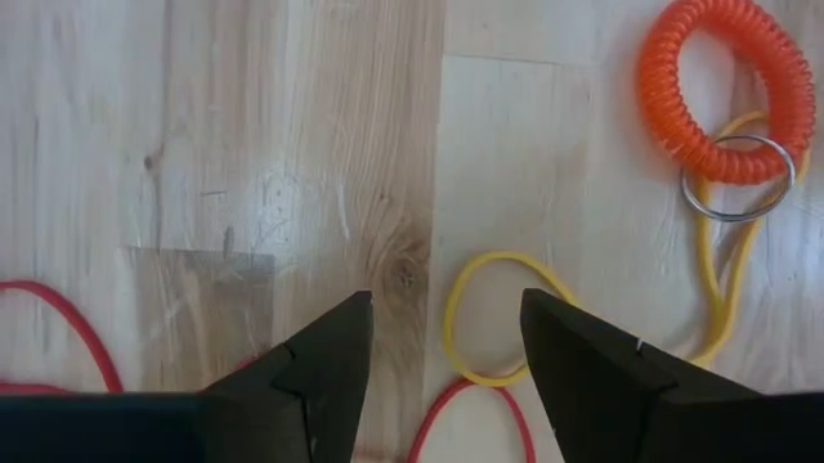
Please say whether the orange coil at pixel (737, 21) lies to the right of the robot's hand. yes
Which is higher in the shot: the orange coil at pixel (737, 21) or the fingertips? the orange coil at pixel (737, 21)
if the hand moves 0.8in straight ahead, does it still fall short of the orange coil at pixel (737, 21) yes
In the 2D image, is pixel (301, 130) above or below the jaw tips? above
